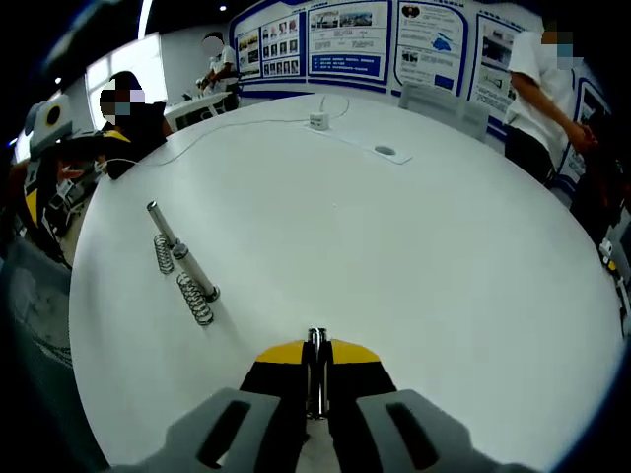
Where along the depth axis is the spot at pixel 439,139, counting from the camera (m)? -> 0.457
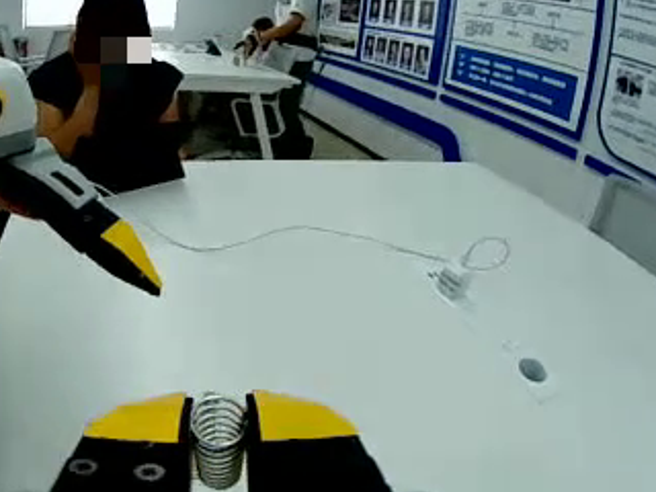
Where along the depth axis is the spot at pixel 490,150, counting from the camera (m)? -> 2.571
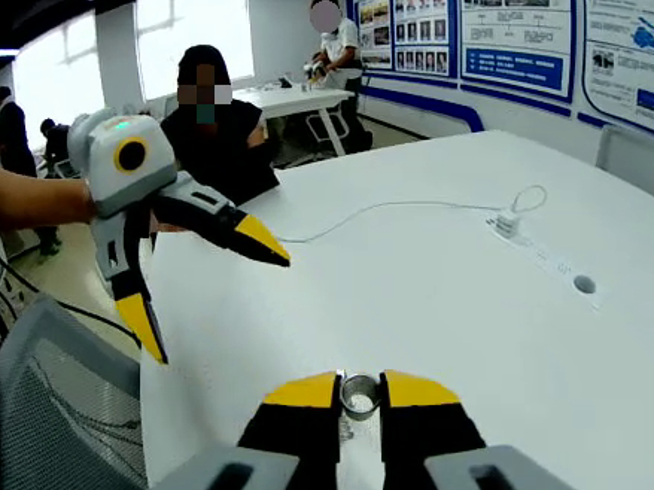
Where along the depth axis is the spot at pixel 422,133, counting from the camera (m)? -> 3.321
